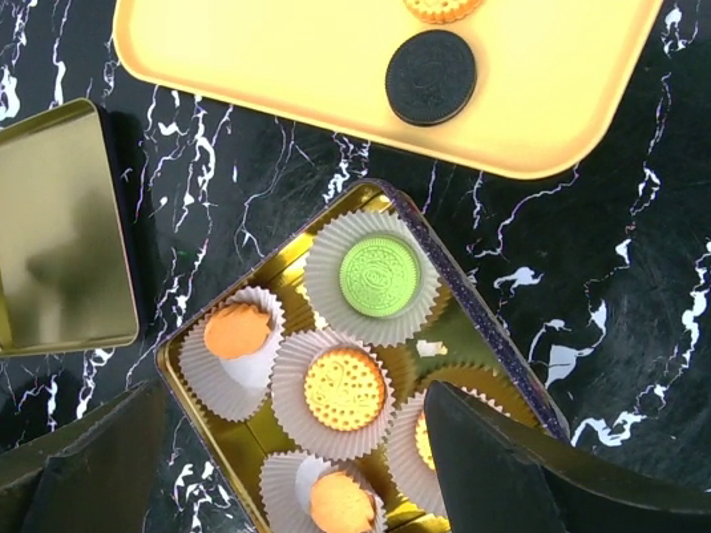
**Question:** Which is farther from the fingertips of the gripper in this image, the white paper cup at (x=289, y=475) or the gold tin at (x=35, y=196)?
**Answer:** the gold tin

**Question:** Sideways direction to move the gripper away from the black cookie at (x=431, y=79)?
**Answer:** left

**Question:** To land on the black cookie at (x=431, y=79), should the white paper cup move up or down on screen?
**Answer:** up

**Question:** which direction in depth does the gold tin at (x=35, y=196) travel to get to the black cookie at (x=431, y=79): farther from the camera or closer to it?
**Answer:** closer

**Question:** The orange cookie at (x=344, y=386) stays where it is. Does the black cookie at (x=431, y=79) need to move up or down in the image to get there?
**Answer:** down

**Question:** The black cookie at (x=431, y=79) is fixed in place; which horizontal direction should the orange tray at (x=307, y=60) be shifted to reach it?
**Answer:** right

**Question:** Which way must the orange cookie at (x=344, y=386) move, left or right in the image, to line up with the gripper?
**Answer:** left

